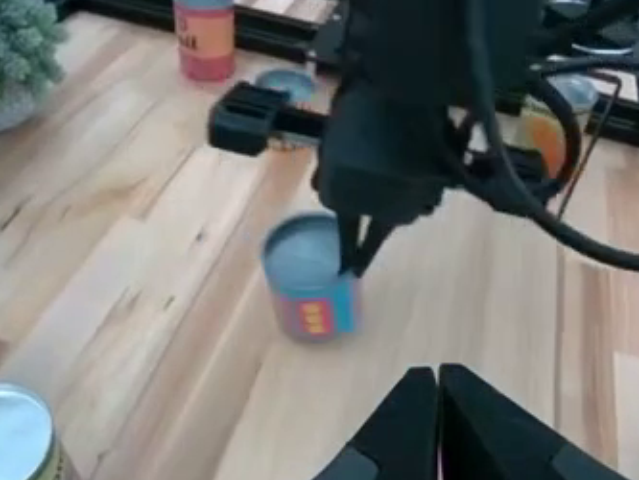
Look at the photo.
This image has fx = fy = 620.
1. how far away is point (4, 477) from the camera in this shot
No need to be exact.
approx. 300 mm
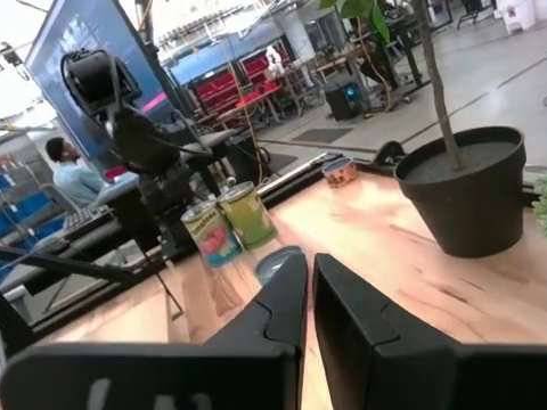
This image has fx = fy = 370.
2. how far away is point (328, 32) from the camera in this shot
No need to be exact.
approx. 4779 mm
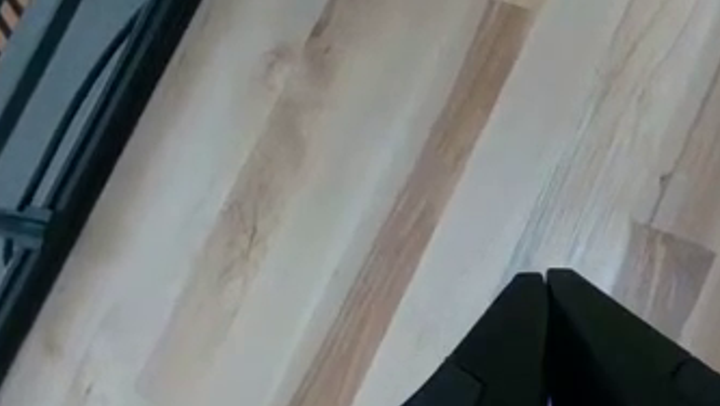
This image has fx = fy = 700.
3. how far away is point (210, 102) from the camera in this shot
No need to be exact.
approx. 458 mm
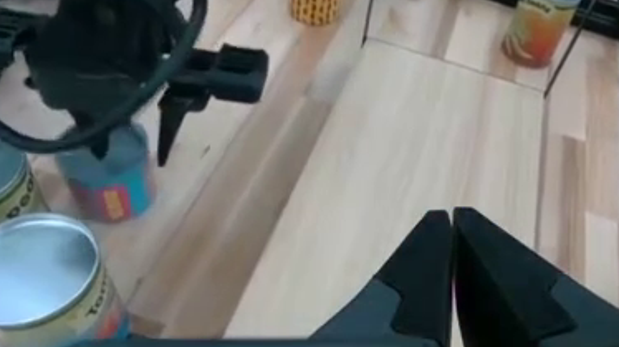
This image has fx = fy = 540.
4. how far away is point (560, 93) from the camera in this shot
No need to be exact.
approx. 604 mm
